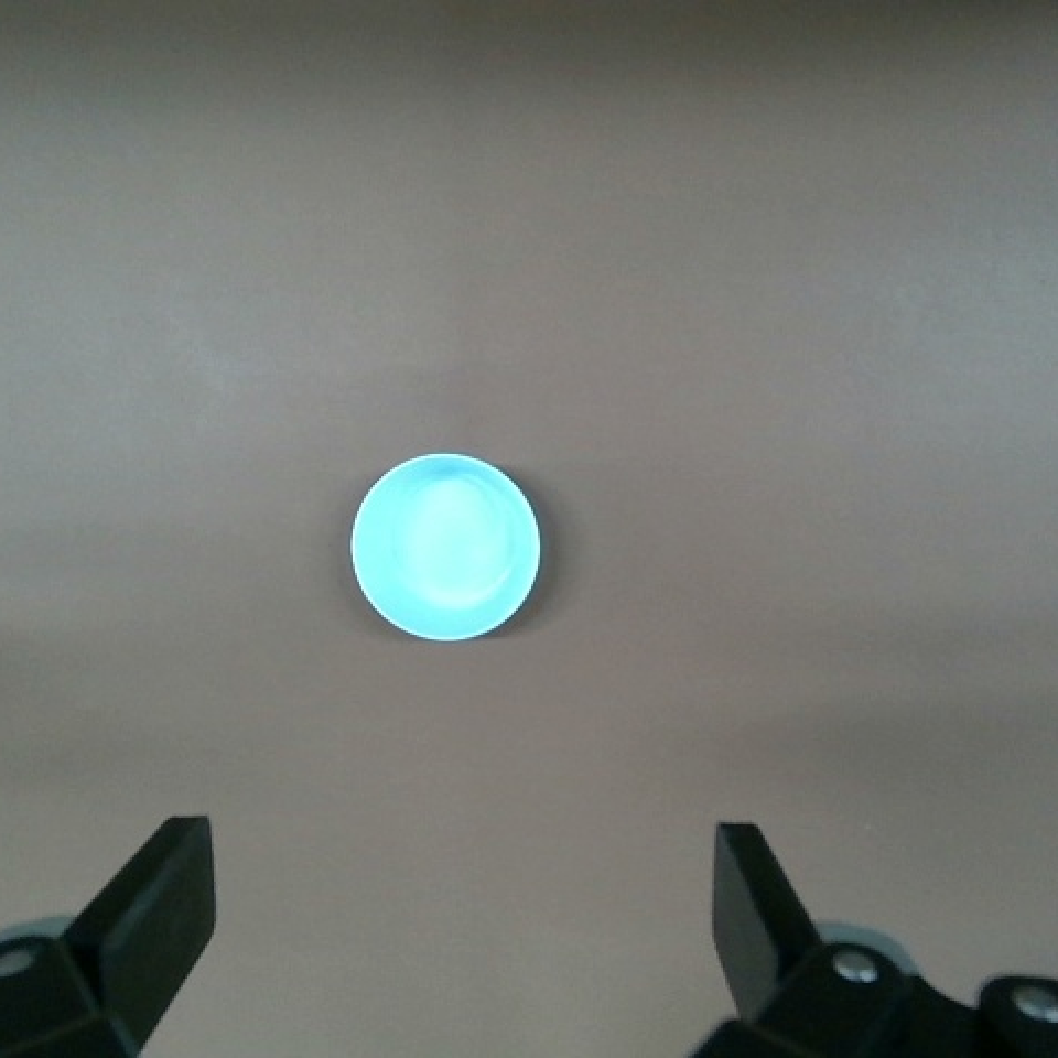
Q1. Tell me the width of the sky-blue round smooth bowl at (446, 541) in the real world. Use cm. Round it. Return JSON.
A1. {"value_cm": 12}

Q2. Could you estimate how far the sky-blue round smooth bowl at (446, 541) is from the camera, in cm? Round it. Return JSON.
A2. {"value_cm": 58}

